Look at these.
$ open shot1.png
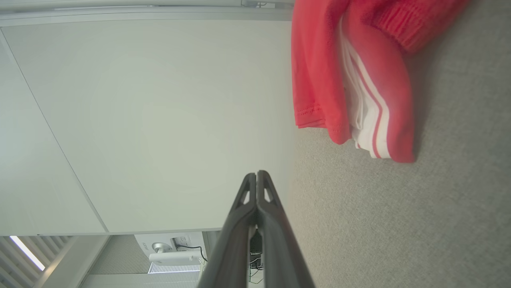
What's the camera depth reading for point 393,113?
138 millimetres.
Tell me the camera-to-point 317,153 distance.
314 millimetres.
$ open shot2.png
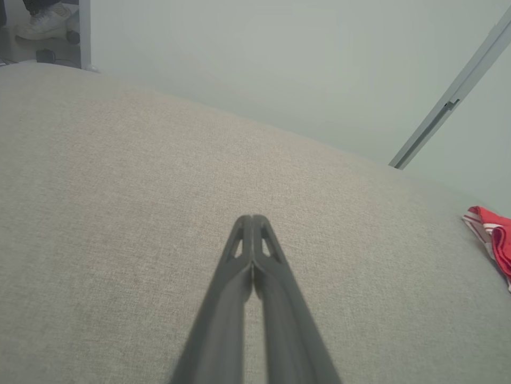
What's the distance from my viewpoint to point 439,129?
827 millimetres.
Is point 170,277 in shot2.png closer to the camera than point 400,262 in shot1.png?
No.
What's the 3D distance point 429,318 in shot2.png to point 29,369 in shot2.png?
339 millimetres.
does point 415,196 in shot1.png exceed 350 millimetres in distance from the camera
No.
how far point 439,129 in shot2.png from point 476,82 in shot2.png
154 millimetres.
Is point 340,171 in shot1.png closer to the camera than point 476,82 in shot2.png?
Yes.
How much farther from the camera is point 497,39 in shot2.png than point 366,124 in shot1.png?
497 millimetres.
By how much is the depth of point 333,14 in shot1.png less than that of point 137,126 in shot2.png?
212 millimetres.
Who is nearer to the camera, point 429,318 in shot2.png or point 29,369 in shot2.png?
Point 29,369 in shot2.png.
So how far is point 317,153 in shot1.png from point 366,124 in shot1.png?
147 millimetres.
